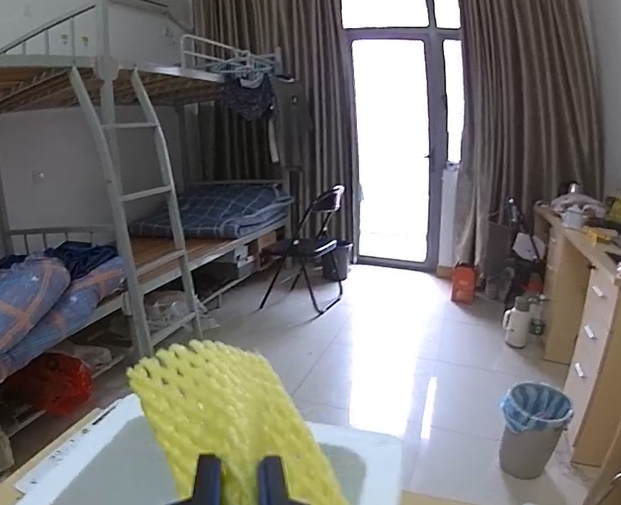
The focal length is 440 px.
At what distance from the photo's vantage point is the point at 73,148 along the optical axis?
2603 millimetres

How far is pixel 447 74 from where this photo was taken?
3251 millimetres

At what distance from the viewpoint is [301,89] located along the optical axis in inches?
133.61

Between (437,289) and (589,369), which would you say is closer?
(589,369)

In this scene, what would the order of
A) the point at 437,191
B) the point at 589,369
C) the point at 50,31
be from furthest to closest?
the point at 437,191
the point at 50,31
the point at 589,369

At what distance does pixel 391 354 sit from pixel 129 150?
2.387m

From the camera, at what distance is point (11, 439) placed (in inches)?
53.64

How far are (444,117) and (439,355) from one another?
2.013 meters

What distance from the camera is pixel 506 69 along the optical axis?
2.897 meters

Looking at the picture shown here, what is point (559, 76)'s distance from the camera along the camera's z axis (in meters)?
2.778

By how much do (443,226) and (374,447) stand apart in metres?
3.476

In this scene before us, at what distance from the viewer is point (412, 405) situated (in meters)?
1.788

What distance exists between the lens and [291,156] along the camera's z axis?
11.178 feet

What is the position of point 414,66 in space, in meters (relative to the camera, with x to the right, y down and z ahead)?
(0.876, -1.545, 3.338)

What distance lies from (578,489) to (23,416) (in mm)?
2149

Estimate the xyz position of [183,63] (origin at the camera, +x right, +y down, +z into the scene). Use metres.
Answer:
(-0.620, -1.040, 2.143)

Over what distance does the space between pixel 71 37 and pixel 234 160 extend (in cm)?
180.0

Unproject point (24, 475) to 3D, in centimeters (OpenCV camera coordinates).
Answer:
(-31.0, 23.1, 36.1)

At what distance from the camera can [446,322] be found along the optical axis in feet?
8.695

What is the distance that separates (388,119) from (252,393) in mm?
3616

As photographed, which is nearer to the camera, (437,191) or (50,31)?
(50,31)

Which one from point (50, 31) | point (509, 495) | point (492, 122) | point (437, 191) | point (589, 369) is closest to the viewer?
point (509, 495)

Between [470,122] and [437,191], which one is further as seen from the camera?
[437,191]
